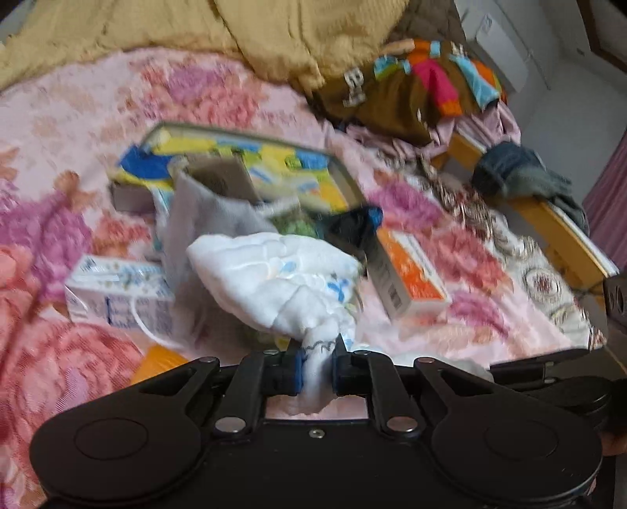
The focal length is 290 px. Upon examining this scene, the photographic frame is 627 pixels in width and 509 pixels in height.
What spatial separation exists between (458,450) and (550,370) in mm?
157

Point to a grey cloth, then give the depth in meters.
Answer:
(203,211), 0.169 meters

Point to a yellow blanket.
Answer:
[196,27]

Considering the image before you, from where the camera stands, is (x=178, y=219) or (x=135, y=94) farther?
(x=135, y=94)

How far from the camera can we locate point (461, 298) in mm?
393

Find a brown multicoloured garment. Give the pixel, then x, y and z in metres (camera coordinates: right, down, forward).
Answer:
(411, 90), at (0.223, -0.426, 0.572)

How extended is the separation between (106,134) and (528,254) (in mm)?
737

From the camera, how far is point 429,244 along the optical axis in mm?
456

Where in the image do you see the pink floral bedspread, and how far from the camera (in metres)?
[196,98], 0.515 metres

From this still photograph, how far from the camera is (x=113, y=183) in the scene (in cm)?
28.3

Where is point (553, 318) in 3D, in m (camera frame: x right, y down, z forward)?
(0.409, 0.084, 0.381)

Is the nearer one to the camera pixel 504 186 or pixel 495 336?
pixel 495 336

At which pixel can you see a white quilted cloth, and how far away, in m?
(274, 273), 0.152 m

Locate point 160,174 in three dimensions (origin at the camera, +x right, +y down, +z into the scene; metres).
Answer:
(-0.225, -0.138, 0.361)

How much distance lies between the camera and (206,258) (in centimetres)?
14.0

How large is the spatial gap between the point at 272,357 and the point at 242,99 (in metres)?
0.660

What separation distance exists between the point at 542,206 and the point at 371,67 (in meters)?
0.557

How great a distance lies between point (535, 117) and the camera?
197.9 cm

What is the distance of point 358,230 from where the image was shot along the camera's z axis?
0.368 metres

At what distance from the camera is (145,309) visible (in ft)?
0.636

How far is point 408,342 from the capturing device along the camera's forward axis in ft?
0.988

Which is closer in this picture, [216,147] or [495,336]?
[495,336]
